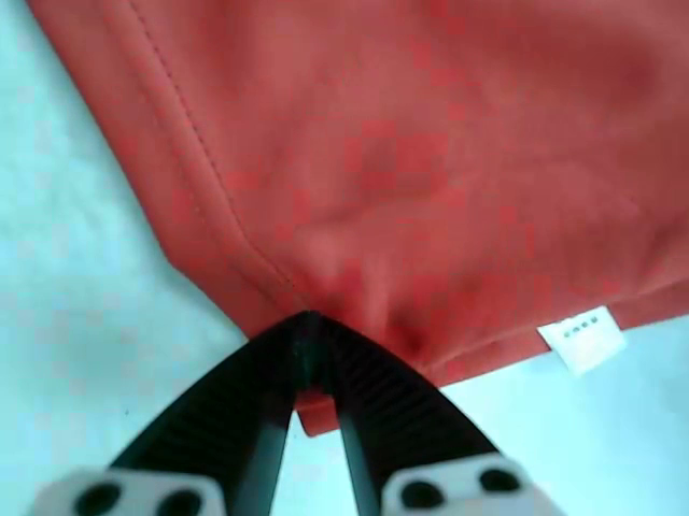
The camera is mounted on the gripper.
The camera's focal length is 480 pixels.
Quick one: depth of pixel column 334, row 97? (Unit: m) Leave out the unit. 0.112
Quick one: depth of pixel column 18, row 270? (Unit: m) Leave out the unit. 0.127
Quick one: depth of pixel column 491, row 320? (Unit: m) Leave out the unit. 0.122
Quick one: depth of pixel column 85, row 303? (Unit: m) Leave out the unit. 0.129
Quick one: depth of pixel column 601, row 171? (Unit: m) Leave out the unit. 0.118
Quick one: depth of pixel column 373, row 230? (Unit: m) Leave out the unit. 0.121
